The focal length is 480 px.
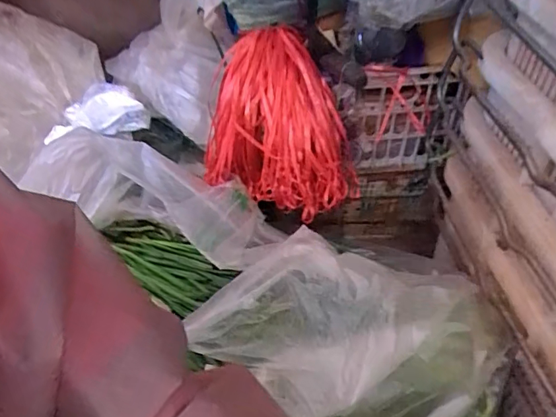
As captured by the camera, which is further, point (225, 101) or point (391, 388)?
point (225, 101)

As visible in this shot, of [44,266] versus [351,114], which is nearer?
[44,266]

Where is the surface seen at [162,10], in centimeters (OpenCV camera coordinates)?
(-19.0, -32.6, 79.7)

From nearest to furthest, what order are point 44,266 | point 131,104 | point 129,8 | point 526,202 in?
point 44,266, point 526,202, point 131,104, point 129,8

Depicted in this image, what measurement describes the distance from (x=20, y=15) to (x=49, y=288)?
0.748m

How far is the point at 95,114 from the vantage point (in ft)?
2.614

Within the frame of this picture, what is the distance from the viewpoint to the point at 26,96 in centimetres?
77.5

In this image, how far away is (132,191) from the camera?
0.693 meters

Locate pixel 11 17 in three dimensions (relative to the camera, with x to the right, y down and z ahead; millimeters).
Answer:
(-436, -313, 791)

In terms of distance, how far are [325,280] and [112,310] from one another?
213 millimetres

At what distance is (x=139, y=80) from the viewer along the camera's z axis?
816 mm

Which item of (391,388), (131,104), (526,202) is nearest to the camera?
(391,388)

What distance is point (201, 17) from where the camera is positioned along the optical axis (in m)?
0.787

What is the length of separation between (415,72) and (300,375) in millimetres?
418

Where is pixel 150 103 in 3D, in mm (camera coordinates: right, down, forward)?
(-213, -176, 809)

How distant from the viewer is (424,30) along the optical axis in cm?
58.8

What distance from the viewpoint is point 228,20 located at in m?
0.774

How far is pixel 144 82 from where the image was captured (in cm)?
80.8

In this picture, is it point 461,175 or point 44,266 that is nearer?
point 44,266

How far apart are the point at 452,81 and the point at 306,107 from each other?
0.220m

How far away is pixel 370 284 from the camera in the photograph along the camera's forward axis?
0.420 metres

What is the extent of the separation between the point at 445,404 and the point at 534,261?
0.159 m

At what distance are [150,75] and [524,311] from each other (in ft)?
2.094
